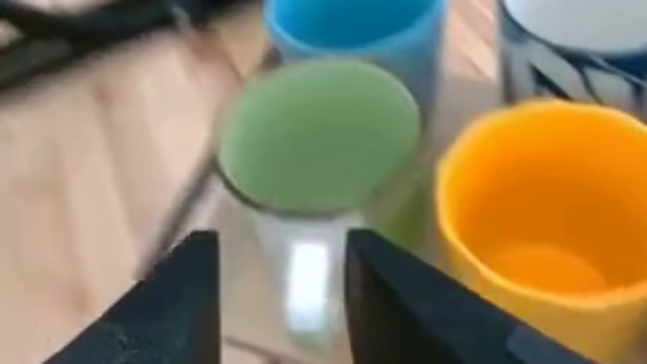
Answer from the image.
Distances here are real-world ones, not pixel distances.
- Euclidean distance the point at (204, 127) to the point at (150, 170): 6.3 centimetres
- the point at (473, 211) distance to camera: 32.4 centimetres
- depth diff the point at (600, 358) - the point at (489, 319): 21.2 centimetres
- measured depth of the point at (204, 127): 65.1 centimetres
